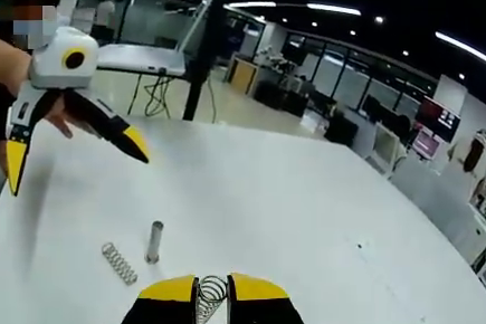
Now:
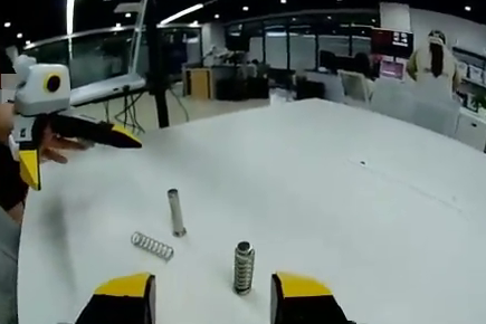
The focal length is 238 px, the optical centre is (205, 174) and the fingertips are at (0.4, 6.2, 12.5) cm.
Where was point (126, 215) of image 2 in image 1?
[108, 218]
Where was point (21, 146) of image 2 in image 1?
[14, 130]
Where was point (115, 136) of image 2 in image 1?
[124, 141]
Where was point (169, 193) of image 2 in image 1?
[154, 224]
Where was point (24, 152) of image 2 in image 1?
[12, 141]
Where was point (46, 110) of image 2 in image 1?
[60, 84]
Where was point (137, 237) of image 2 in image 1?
[109, 249]
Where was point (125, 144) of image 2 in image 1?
[131, 153]
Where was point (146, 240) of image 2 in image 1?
[116, 256]
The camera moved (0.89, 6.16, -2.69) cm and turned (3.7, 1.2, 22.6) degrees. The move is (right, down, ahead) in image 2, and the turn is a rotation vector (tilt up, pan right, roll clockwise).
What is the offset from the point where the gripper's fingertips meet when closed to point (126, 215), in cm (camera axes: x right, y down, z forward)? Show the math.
In image 1: (108, 218)
Lens distortion: small
With the camera's turn undone = (108, 218) rotated by (-3.7, -1.2, -22.6) degrees = (128, 270)
Shift in y = 270 − 215 = 55 px
Pixels from centre = 270 − 174 = 96 px
Depth = (focal length × move down − pixels from centre × move ahead) / shift = (238 × 6.16 − 96 × (-2.69)) / 55 = (1466.08 − (-258.24)) / 55 = 1724.32 / 55 = 31.4 cm
Right of the camera ≈ -10.9 cm
Down from the camera ≈ 5.6 cm
Offset = (right, down, depth) − fingertips = (-10.9, 5.6, 31.4) − (0.4, 6.2, 12.5) = (-11.3, -0.6, 18.9) cm
Would closing now pinch that exact spot? no
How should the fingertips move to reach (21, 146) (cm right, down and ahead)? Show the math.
In image 1: (14, 130)
Lens distortion: too large to triangulate
Estimated depth ≈ 19.5 cm
Right of the camera ≈ -19.4 cm
Down from the camera ≈ -3.0 cm
Offset = (right, down, depth) − fingertips = (-19.4, -3.0, 19.5) − (0.4, 6.2, 12.5) = (-19.8, -9.2, 7.0) cm
Would closing now pinch that exact spot? no
